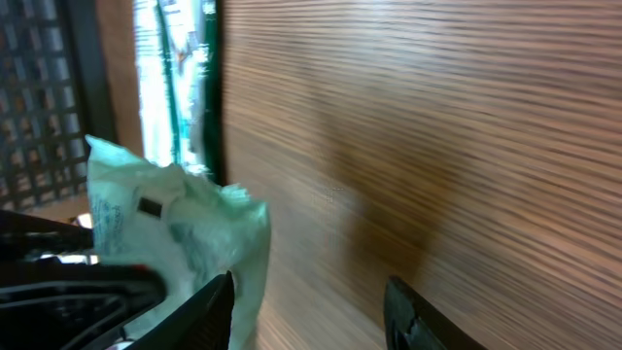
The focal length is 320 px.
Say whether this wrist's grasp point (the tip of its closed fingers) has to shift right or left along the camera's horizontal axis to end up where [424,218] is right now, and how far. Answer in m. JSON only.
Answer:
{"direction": "right", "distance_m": 0.047}

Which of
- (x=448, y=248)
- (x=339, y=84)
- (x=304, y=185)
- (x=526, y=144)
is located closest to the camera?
(x=526, y=144)

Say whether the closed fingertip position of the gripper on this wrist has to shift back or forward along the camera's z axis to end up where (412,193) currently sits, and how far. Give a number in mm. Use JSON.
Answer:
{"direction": "forward", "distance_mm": 33}

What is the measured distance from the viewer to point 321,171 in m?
0.164

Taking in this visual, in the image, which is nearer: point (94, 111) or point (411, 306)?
point (411, 306)

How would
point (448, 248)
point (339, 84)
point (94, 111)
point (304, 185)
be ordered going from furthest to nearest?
point (94, 111) → point (304, 185) → point (339, 84) → point (448, 248)

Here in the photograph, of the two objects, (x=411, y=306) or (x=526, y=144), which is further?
(x=526, y=144)

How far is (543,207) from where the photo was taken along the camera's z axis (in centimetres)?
9.5

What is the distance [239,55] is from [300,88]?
0.193 feet

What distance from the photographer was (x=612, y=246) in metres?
0.086

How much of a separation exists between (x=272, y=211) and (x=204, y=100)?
0.089m

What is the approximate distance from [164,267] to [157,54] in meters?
0.204

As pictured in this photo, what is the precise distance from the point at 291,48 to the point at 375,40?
0.170 ft

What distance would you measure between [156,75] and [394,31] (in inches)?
8.62

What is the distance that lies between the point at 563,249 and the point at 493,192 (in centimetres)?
2.5

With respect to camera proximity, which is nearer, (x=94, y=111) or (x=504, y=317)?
(x=504, y=317)

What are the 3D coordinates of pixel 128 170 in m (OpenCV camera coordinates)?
(-0.064, -0.001, 0.113)

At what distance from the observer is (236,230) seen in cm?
11.0

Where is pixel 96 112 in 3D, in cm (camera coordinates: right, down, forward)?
(-30.7, -9.0, 45.4)

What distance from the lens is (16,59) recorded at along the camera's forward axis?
38.1cm

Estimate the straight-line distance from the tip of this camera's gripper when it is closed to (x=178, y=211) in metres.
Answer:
0.051

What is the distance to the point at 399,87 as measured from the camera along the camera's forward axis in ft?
0.400

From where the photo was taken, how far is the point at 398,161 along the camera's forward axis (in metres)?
0.129

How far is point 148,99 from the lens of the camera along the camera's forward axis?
287mm

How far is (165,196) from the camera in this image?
0.353 ft

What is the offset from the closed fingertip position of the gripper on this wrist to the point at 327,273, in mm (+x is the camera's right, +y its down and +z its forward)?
(11, 21, 83)

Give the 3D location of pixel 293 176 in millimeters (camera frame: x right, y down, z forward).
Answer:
(-9, 1, 182)
